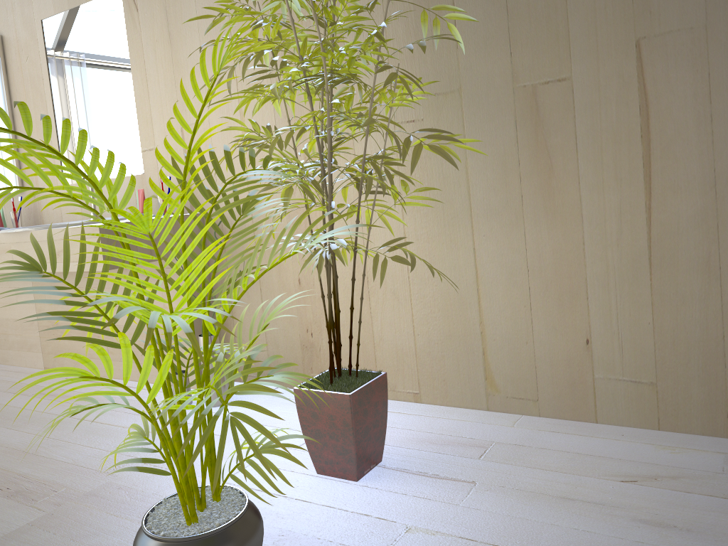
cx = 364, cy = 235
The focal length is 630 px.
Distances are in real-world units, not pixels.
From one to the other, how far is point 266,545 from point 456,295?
3.45 ft

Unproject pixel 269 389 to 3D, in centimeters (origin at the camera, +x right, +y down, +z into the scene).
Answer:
(-16, 27, 109)

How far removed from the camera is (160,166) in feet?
9.64

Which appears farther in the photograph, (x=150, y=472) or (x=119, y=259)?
(x=119, y=259)

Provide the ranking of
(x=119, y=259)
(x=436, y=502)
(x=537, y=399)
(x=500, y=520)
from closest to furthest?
1. (x=500, y=520)
2. (x=436, y=502)
3. (x=537, y=399)
4. (x=119, y=259)

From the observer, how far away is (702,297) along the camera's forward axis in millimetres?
1805

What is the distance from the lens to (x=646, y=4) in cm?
179

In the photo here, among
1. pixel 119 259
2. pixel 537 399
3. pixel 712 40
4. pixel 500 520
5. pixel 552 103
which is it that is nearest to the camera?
pixel 500 520

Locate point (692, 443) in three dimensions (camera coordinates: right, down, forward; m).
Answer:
(0.94, 0.60, 1.80)

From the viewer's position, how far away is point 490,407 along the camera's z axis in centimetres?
220

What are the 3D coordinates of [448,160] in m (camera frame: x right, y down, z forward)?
(0.21, -0.19, 1.60)

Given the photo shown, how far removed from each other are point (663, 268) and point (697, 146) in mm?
360

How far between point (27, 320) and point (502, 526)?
2940mm

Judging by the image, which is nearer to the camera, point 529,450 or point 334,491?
point 334,491

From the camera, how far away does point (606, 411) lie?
6.52ft

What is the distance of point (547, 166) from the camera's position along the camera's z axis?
1992mm

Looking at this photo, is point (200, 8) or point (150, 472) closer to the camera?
point (150, 472)

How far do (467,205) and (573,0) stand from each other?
715 mm

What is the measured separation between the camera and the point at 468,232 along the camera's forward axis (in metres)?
2.16

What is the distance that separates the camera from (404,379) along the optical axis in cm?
237

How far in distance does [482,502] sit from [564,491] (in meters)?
0.21

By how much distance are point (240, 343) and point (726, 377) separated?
1384 millimetres

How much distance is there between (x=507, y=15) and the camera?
2.00 m
